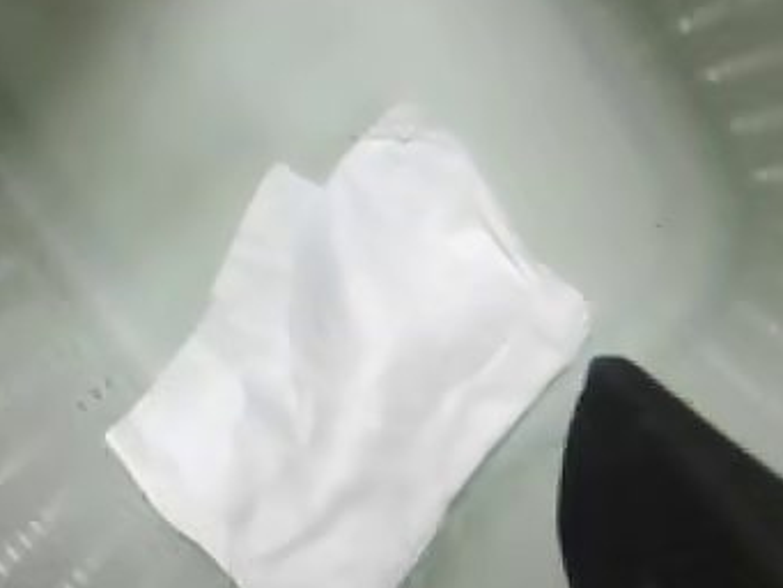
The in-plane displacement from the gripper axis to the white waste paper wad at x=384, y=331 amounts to 28mm to the right and 69mm down.
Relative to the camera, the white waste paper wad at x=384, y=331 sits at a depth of 283mm.
